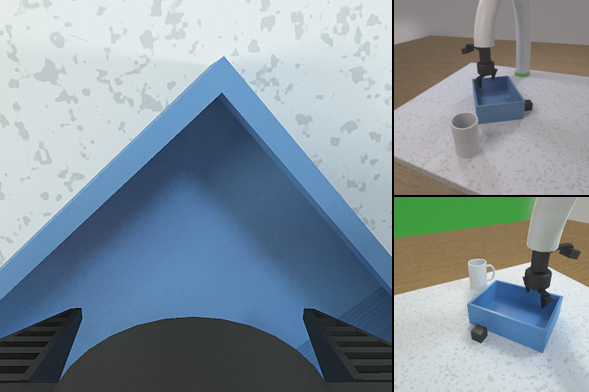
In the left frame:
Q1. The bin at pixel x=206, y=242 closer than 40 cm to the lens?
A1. Yes.

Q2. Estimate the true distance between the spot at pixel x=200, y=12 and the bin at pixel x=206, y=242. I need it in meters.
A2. 0.122

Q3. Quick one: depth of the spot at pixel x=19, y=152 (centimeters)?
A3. 19.9

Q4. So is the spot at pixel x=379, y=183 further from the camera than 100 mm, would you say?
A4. Yes.

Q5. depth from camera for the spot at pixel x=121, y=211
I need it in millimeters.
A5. 208

